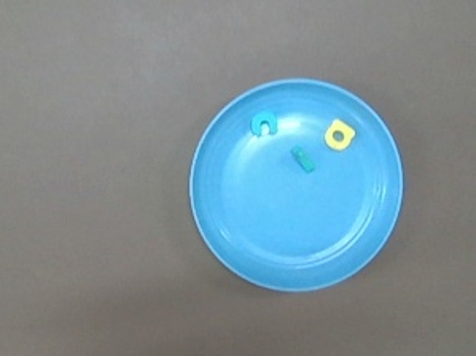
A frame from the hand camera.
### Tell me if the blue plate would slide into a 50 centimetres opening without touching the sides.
Yes.

